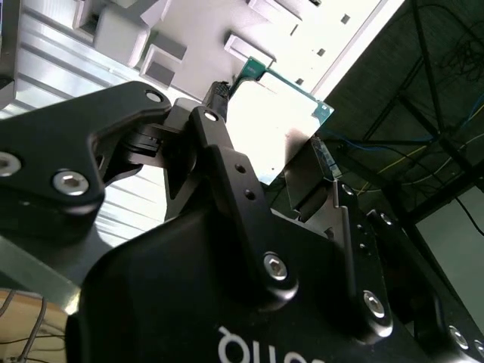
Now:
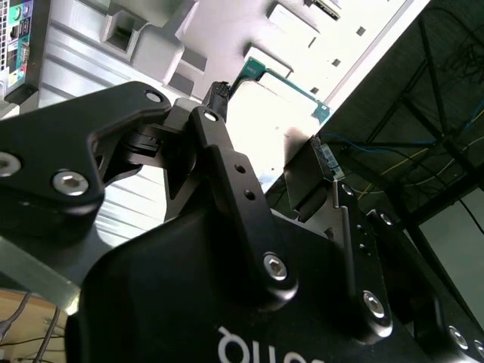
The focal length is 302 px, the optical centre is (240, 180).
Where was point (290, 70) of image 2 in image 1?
[273, 60]
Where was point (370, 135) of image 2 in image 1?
[367, 133]
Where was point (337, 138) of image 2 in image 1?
[334, 136]
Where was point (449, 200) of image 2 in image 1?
[446, 198]
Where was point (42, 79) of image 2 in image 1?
[18, 69]
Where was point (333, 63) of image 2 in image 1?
[318, 53]
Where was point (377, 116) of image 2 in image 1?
[374, 114]
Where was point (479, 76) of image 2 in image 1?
[477, 74]
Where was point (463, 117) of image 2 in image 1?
[460, 115]
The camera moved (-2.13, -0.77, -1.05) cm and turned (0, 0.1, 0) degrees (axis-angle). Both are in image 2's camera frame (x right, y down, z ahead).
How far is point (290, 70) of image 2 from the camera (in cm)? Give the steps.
In image 1: (273, 60)
Lens distortion: small
Corrected for the turn = (273, 60) rotated by (0, -0.1, 0) degrees = (272, 60)
Disparity in x = 272 - 290 = -18 px
Pixels from centre = 272 - 240 = 32 px
Depth = (focal length · move right - pixels from centre · move ahead) / disparity = (302 · (-2.13) - 32 · (-1.05)) / (-18) = (-643.26 - (-33.6)) / (-18) = -609.66 / (-18) = 33.9 cm
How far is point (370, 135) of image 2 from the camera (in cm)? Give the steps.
In image 1: (367, 133)
Lens distortion: small
Corrected for the turn = (367, 133) rotated by (0, -0.1, 0) degrees = (366, 133)
Disparity in x = 366 - 370 = -4 px, too small to triangulate
Depth by eye ≈ 134.4 cm
